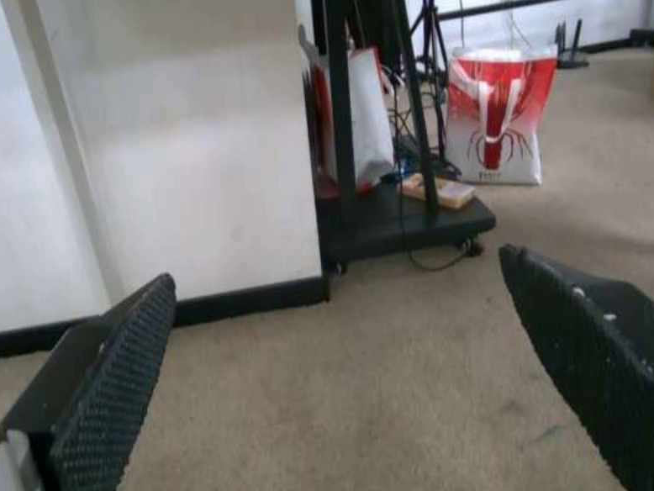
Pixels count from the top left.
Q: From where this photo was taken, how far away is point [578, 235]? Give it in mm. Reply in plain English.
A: The camera is separated from point [578, 235] by 1064 millimetres.
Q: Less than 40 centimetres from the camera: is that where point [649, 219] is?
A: No.
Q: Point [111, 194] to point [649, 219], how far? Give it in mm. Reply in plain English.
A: As the crow flies, point [111, 194] to point [649, 219] is 1290 millimetres.
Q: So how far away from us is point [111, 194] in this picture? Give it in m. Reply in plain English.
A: The camera is separated from point [111, 194] by 0.816 metres.
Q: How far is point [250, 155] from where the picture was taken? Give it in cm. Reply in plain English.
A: The depth of point [250, 155] is 82.7 centimetres.
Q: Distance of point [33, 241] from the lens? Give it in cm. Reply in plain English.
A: The depth of point [33, 241] is 83.2 centimetres.
